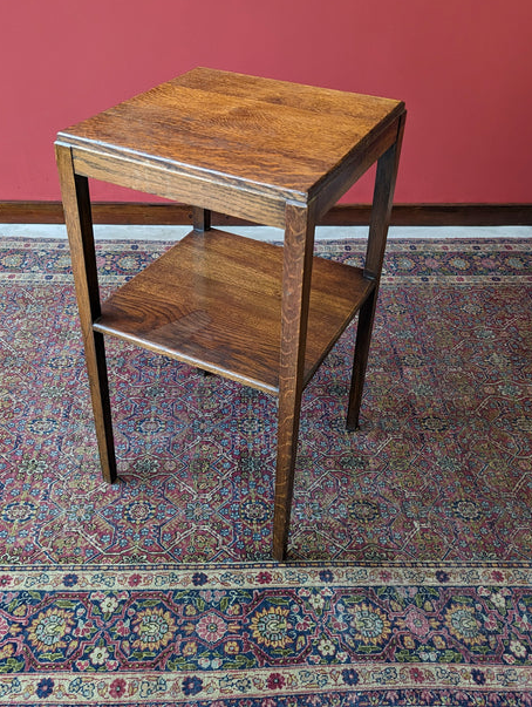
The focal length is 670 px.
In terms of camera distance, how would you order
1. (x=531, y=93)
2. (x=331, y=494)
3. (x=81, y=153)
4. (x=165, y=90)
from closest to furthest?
(x=81, y=153), (x=165, y=90), (x=331, y=494), (x=531, y=93)

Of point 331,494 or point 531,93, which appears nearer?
point 331,494

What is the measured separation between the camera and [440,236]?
278 centimetres

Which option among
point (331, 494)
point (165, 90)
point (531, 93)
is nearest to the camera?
point (165, 90)

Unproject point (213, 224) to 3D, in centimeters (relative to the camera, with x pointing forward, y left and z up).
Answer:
(282, 22, 55)

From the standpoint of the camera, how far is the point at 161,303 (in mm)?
1523

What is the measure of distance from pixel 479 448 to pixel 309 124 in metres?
1.04

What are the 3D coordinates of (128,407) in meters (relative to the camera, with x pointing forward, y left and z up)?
(1.96, 0.40, -0.16)

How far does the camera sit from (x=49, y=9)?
2.34 metres

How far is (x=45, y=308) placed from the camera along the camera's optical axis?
231 centimetres

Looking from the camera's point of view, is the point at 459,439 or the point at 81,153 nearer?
the point at 81,153

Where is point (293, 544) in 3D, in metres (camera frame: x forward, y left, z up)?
(1.62, -0.06, -0.45)

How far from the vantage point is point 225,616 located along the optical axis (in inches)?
57.7

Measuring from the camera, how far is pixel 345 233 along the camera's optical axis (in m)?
2.78

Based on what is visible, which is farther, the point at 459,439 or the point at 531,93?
the point at 531,93

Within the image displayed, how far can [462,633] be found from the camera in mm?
1464

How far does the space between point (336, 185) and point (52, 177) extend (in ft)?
5.90

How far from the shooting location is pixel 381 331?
2.28 m

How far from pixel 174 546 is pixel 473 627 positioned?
2.22ft

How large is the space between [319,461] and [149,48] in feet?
5.37

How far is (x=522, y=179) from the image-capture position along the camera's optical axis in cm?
278

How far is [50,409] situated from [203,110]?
3.29ft

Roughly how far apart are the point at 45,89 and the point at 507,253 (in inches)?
75.1
